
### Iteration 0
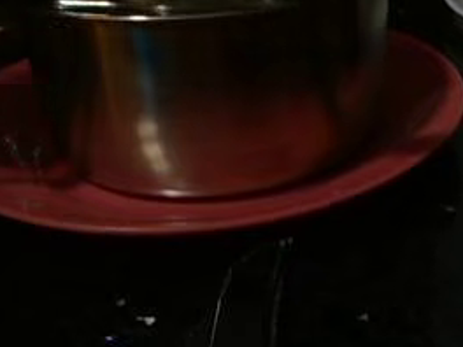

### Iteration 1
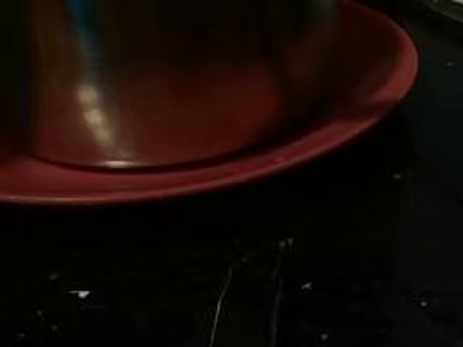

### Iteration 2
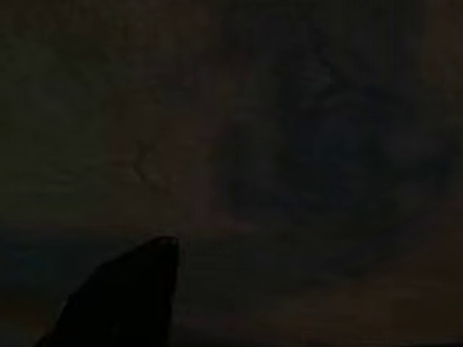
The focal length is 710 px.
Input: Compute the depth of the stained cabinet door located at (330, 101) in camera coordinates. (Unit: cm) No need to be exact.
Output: 26
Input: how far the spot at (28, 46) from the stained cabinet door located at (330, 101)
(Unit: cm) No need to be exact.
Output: 11
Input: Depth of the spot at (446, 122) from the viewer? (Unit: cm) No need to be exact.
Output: 27
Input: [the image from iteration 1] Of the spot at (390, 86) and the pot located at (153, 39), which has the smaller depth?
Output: pot located at (153, 39)
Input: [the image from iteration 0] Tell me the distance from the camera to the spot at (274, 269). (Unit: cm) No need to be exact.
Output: 9
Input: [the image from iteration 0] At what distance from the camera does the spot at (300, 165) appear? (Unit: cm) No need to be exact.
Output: 25
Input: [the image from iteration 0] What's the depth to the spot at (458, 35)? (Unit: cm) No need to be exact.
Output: 40
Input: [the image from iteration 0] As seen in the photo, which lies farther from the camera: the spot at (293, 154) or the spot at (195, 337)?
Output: spot at (293, 154)
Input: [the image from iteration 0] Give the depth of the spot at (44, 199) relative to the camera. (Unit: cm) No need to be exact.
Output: 25
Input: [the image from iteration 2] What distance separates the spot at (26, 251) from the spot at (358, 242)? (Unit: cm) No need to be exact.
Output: 20
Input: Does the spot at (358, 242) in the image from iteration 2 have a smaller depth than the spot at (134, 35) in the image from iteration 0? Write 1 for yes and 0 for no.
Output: 0
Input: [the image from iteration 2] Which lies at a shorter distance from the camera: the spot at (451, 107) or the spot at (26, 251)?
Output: spot at (451, 107)
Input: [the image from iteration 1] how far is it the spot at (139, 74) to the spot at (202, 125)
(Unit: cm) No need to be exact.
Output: 3
